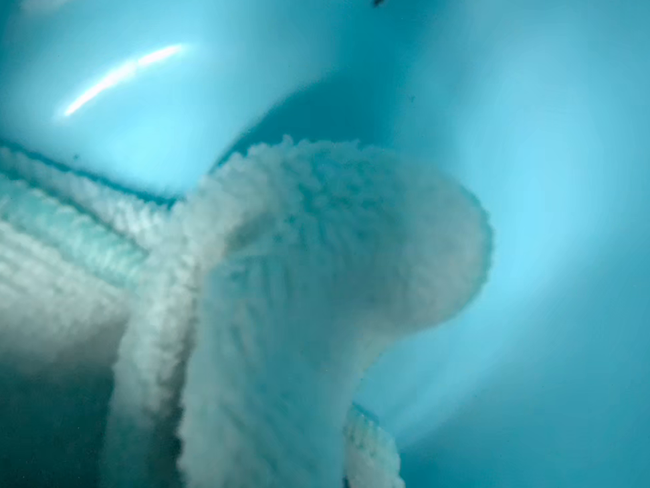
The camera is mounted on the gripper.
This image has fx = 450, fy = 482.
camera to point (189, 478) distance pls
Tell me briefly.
Somewhere near 7.3 centimetres.
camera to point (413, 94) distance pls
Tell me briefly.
Somewhere near 8.2 centimetres.
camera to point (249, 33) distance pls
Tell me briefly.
Somewhere near 7.2 centimetres.
